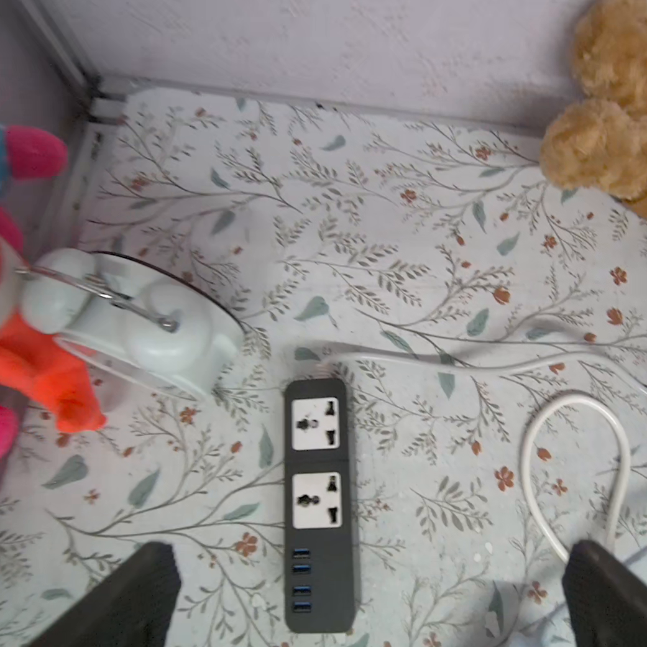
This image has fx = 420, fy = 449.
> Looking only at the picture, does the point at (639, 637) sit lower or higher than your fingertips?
lower
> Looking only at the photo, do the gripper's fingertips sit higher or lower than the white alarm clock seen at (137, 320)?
lower
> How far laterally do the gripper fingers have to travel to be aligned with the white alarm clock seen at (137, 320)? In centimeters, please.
left: 13.3 cm
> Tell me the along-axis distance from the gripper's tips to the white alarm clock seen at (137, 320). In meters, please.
roughly 0.145 m
